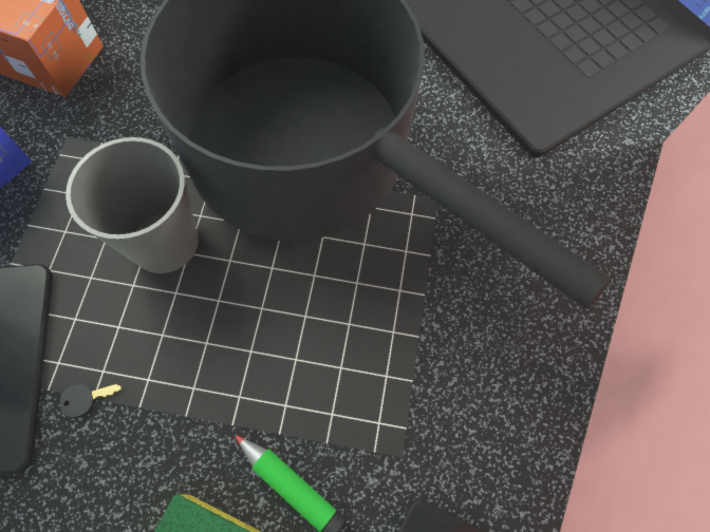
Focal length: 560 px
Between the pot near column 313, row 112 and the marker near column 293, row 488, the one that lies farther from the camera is the pot.
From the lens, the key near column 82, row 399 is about 41.3 cm away.
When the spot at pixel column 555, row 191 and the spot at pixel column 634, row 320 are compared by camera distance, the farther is the spot at pixel column 555, row 191.
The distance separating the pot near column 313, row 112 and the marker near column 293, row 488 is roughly 31.9 cm.
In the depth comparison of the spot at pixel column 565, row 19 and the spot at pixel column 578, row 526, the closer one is the spot at pixel column 578, row 526.
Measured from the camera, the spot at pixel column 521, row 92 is 52.0 cm away.
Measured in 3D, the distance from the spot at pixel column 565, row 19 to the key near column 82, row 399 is 54.7 cm.
